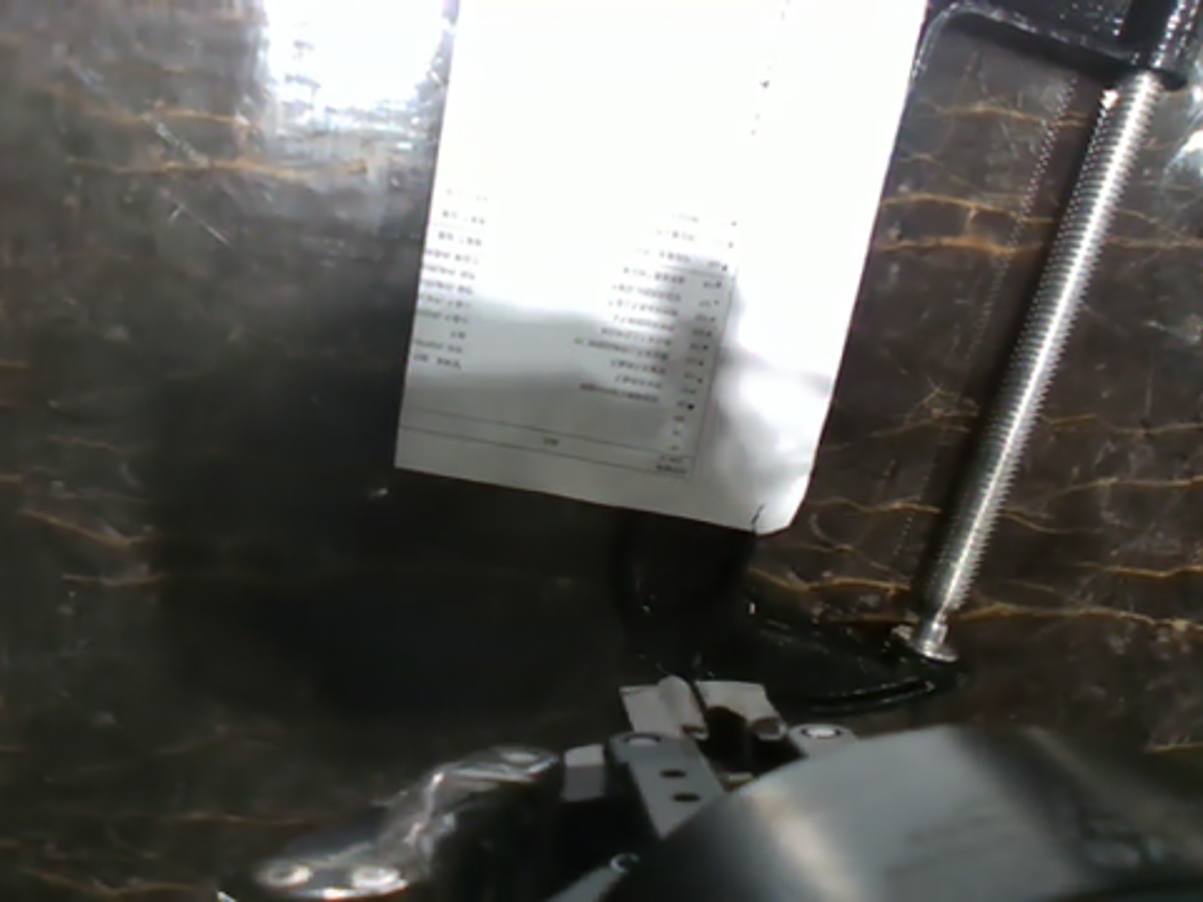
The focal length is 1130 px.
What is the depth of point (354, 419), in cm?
40.6
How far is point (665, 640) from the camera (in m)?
0.439
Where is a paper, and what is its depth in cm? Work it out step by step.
Position in the image: (670, 134)
Edges: (434, 194), (861, 269)
Size in pixels = √((861 − 434)² + (269 − 194)²) = 434 px
Real size ≈ 15.2 cm
Distance from the camera = focal length × real size / size in pixels = 1130 × 15.2 / 434 = 39.6 cm
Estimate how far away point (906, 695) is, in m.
0.449
